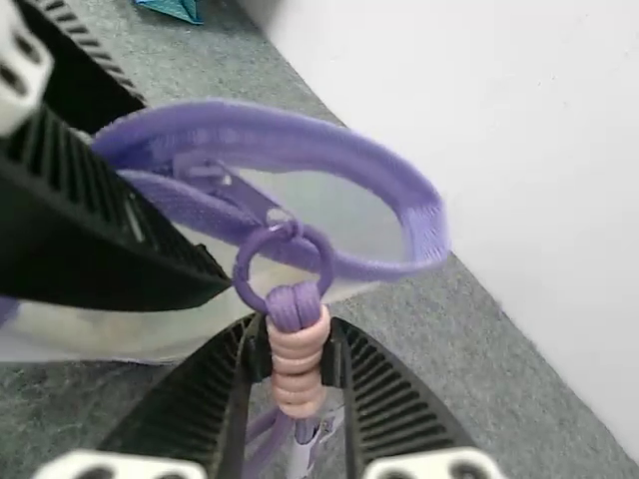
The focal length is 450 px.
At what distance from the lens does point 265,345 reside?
4.68 inches

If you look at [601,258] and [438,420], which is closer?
[438,420]

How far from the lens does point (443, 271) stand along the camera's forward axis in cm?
46.7

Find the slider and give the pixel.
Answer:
[282,261]

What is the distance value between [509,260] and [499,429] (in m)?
0.175

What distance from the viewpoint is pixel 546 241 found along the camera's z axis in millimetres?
449

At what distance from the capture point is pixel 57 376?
25.3 cm

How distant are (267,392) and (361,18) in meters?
0.409

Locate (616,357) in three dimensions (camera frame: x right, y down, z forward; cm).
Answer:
(28.1, 11.5, 44.1)

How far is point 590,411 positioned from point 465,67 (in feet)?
1.202

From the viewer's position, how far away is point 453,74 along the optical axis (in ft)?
1.492

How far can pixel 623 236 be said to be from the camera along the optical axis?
40.4 centimetres

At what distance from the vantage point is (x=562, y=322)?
0.464 m

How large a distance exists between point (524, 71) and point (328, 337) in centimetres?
38.6

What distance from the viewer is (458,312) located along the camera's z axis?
17.42 inches

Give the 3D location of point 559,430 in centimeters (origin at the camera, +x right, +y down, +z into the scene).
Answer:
(21.3, 17.6, 41.7)

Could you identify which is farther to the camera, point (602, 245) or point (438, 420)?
point (602, 245)
